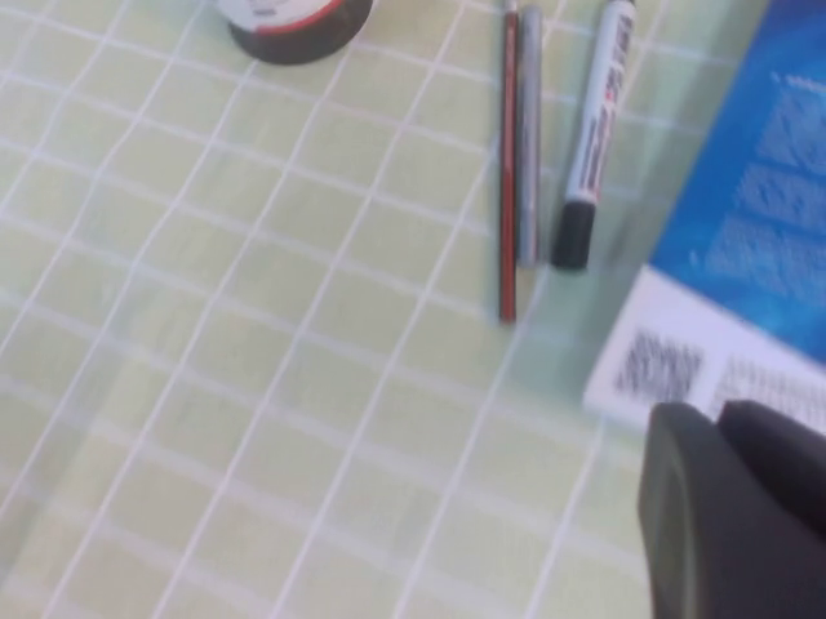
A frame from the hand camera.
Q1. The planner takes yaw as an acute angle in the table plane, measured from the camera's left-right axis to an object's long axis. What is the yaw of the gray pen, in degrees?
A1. Approx. 86 deg

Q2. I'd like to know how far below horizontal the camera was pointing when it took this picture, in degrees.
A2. Approx. 67 deg

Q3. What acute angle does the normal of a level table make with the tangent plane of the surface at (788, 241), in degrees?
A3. Approx. 90 deg

